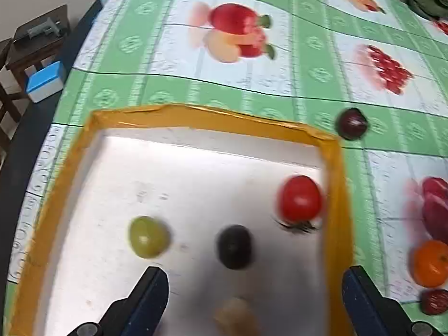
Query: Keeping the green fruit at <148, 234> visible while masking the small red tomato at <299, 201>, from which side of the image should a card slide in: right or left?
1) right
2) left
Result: 1
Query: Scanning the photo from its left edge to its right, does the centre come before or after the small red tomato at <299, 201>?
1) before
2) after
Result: 1
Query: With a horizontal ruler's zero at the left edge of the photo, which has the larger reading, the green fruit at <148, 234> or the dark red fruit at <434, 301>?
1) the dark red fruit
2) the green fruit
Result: 1
